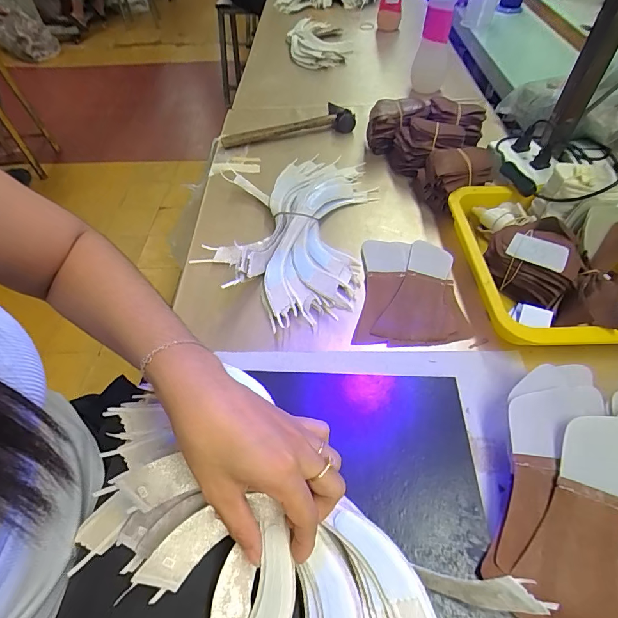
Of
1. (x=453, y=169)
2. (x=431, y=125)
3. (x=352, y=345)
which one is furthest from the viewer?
(x=431, y=125)

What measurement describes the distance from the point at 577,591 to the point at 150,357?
33.5cm

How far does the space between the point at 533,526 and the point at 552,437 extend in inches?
2.73

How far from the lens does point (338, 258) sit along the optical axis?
0.482m

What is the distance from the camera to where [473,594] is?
0.239 meters

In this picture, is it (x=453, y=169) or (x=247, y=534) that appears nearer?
(x=247, y=534)

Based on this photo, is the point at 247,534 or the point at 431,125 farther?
the point at 431,125

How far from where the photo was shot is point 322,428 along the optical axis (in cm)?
27.9

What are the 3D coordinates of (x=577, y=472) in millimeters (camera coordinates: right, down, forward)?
(205, 125, 288)

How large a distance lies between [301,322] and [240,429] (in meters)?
0.220

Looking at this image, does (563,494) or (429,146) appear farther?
(429,146)

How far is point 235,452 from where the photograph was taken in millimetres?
222

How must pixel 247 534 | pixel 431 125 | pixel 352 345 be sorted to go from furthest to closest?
pixel 431 125, pixel 352 345, pixel 247 534

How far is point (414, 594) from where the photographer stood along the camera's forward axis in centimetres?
24.1

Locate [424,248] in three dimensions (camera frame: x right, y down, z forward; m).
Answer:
(0.150, -0.078, 0.489)

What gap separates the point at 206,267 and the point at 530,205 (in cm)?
44.1

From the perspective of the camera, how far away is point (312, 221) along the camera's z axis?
51.9 centimetres

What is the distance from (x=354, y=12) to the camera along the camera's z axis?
1163 mm

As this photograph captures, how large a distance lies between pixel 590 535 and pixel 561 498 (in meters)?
0.028

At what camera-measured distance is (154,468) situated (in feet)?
0.848

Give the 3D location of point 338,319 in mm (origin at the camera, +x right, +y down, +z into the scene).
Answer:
(34, 12, 438)

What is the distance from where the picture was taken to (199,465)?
0.227m

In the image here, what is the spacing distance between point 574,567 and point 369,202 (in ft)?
1.536
